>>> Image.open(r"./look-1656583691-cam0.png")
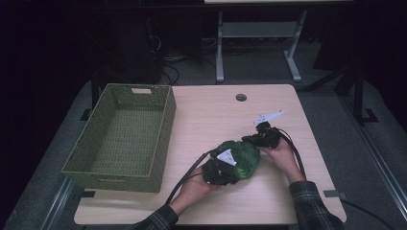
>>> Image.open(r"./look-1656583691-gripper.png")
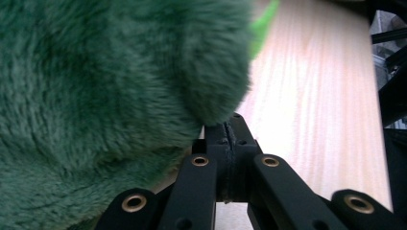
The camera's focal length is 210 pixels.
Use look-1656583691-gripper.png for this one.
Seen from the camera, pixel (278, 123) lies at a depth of 13.8 cm.
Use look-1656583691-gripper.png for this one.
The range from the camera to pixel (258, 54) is 16.0 cm.
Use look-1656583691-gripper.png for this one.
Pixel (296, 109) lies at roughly 14.6 cm from the camera.
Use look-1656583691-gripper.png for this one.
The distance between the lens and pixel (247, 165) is 7.7 cm.
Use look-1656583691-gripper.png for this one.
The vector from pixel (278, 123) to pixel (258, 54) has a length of 5.7 cm.
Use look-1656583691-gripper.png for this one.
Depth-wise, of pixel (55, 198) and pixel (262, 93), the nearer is pixel (55, 198).
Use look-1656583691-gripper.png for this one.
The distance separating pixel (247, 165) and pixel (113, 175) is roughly 5.5 cm.
